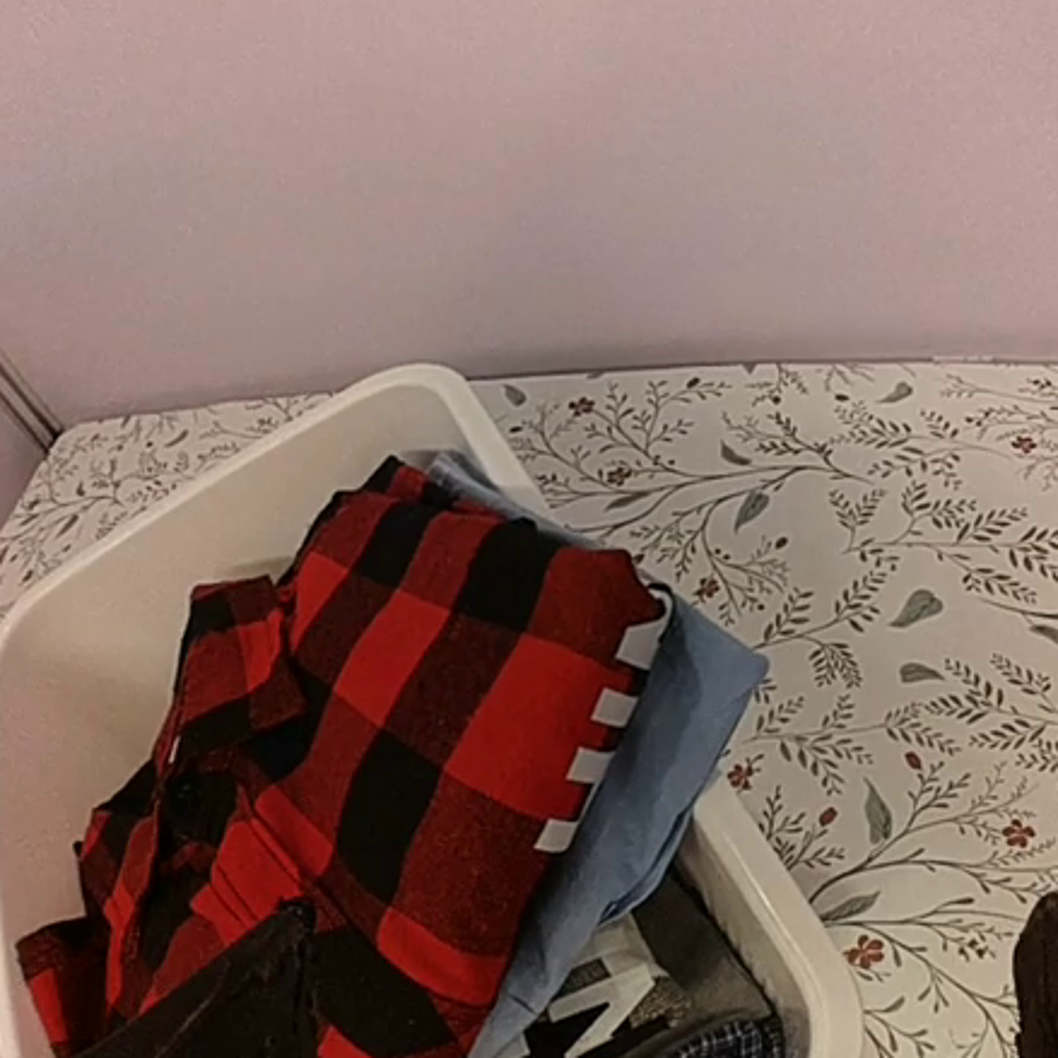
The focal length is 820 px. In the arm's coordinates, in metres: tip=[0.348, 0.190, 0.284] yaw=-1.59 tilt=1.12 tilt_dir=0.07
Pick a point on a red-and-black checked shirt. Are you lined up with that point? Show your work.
Red-and-black checked shirt: at (396, 714)
Going straight down, the gripper lands at: (771, 1040)
Gap right in the image ≈ -0.087 m
Gap up in the image ≈ 0.078 m
Image right, in the arm's axes = (cos(yaw), sin(yaw)) = (cos(-1.59), sin(-1.59)) = (-0.019, -1.000)
Image up, in the arm's axes = (-sin(yaw), cos(yaw)) = (1.000, -0.019)
Move = gap right × image right + gap up × image up = -0.087 × (-0.019, -1.000) + 0.078 × (1.000, -0.019) = (0.080, 0.086) m
New position = tip + move = (0.348, 0.190) + (0.080, 0.086) = (0.428, 0.276) m
Length of the move = √(0.080² + 0.086²) = 0.117 m
Lined up (within 0.02 m)? 0.117 ≥ 0.02, so no
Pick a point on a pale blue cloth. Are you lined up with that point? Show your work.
Pale blue cloth: at (702, 678)
Going straight down, the gripper lands at: (771, 1040)
Gap right in the image ≈ -0.006 m
Gap up in the image ≈ 0.090 m
Image right, in the arm's axes = (cos(yaw), sin(yaw)) = (cos(-1.59), sin(-1.59)) = (-0.019, -1.000)
Image up, in the arm's axes = (-sin(yaw), cos(yaw)) = (1.000, -0.019)
Move = gap right × image right + gap up × image up = -0.006 × (-0.019, -1.000) + 0.090 × (1.000, -0.019) = (0.090, 0.004) m
New position = tip + move = (0.348, 0.190) + (0.090, 0.004) = (0.438, 0.194) m
Length of the move = √(0.090² + 0.004²) = 0.090 m
Lined up (within 0.02 m)? 0.090 ≥ 0.02, so no
